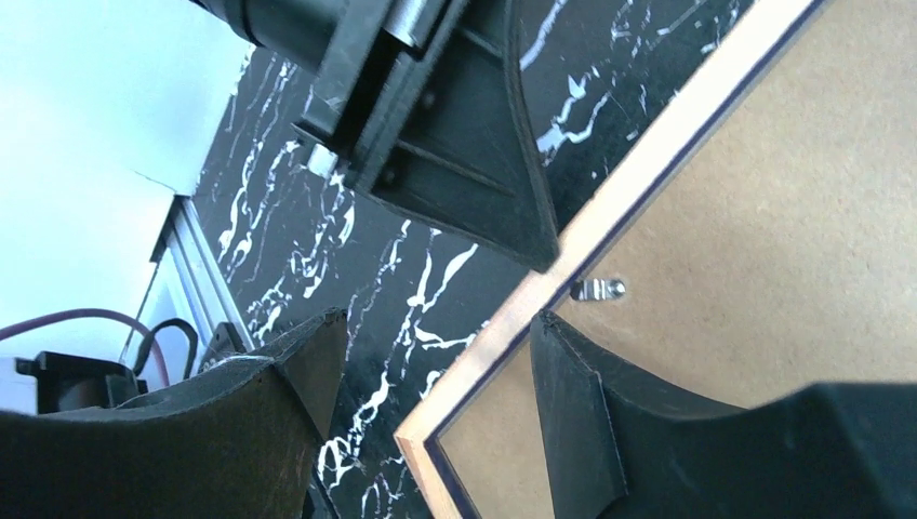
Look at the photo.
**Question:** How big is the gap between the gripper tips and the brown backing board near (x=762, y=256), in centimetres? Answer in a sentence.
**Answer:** The gap between the jaw tips and the brown backing board near (x=762, y=256) is about 10.8 centimetres.

